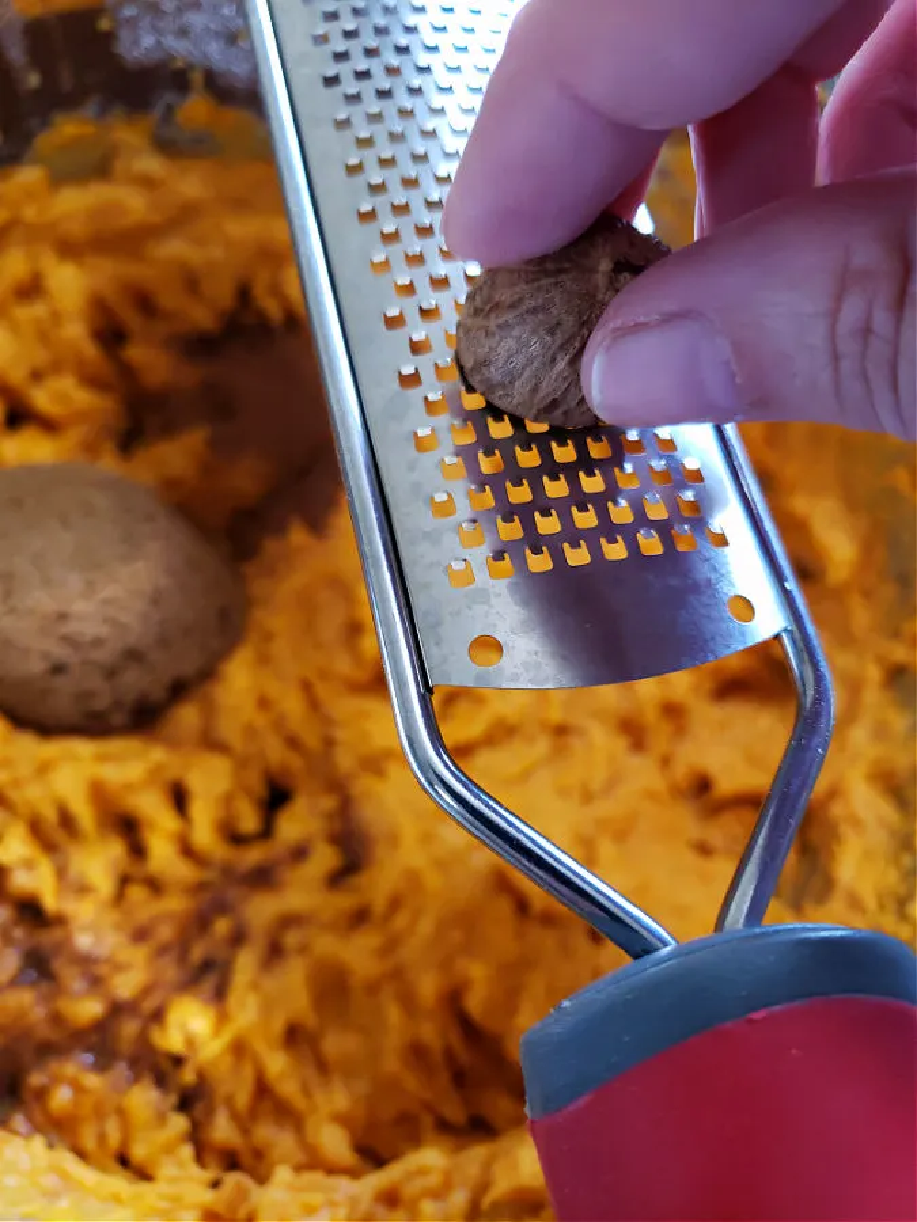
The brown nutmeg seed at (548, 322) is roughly 2.0 cm across.
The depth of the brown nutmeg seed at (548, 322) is 12.6 cm.
